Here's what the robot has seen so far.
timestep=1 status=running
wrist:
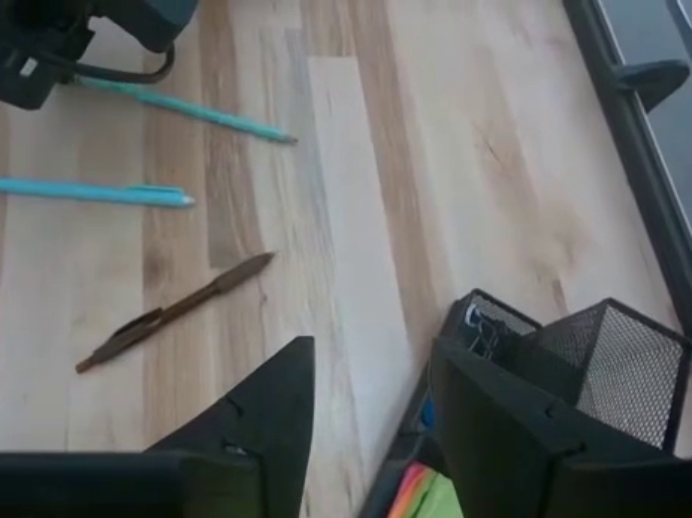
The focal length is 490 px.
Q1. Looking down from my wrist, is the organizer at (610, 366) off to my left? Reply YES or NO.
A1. NO

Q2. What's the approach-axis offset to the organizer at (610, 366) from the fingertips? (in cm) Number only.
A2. 12.6

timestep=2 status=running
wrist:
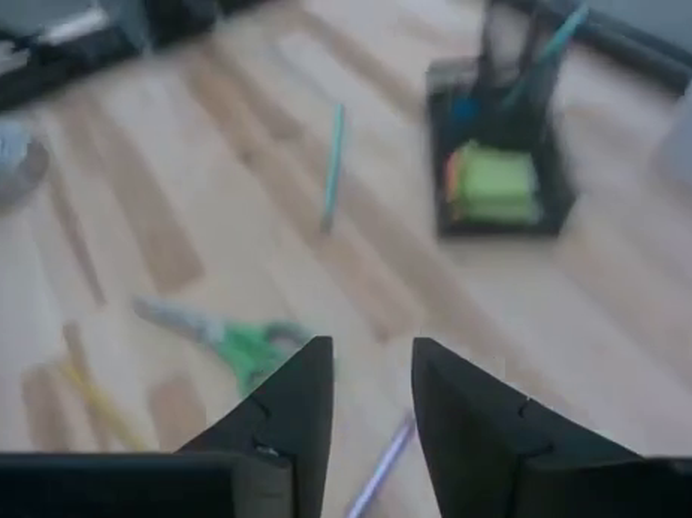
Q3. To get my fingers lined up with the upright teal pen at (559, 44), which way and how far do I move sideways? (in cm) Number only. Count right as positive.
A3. +17.7

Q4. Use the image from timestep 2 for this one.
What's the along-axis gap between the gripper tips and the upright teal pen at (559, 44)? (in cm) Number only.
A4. 33.3

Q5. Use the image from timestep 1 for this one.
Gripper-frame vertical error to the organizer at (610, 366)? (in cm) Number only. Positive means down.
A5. +8.1

